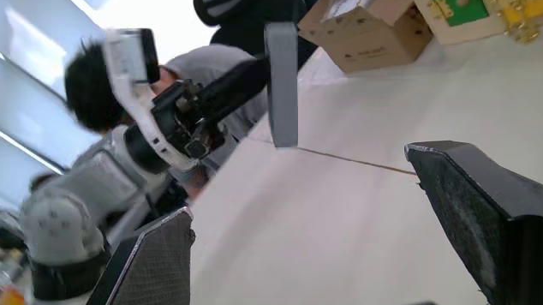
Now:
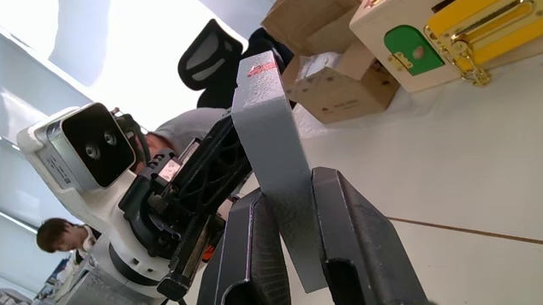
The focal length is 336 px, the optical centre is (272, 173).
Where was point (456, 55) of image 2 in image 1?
[506, 4]
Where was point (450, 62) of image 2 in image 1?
[495, 14]
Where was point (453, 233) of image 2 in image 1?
hidden
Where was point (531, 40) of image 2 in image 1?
out of view
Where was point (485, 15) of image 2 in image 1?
out of view
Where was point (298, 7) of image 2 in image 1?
out of view
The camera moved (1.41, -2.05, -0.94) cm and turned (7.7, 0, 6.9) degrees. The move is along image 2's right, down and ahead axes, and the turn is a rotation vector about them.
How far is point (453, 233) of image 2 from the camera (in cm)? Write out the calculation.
Match in image 1: hidden, so can't triangulate
Depth by eye ≈ 27.6 cm
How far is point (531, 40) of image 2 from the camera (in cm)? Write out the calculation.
Match in image 1: out of view, so can't triangulate
Depth by eye ≈ 31.6 cm
